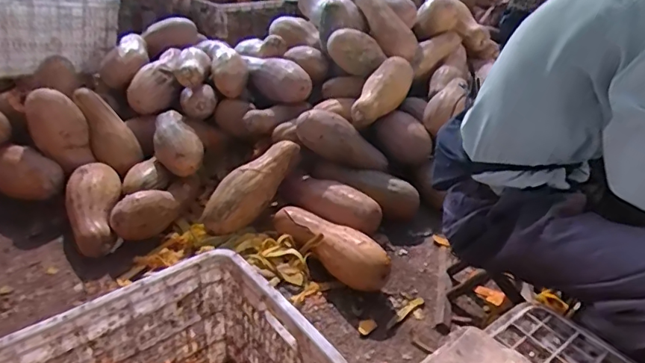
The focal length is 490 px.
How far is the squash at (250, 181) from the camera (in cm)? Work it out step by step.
Opposite edges: (207, 230), (295, 142)
Real span ≈ 34.2 cm
Apparent span = √((295 − 207)² + (230 − 142)²) = 124 px
Distance = focal length × real span / apparent span = 490 × 34.2 / 124 = 135.1 cm
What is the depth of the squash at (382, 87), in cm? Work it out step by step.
Opposite edges: (409, 62), (353, 124)
Real span ≈ 25.5 cm
Apparent span = √((409 − 353)² + (124 − 62)²) = 84 px
Distance = focal length × real span / apparent span = 490 × 25.5 / 84 = 148.8 cm
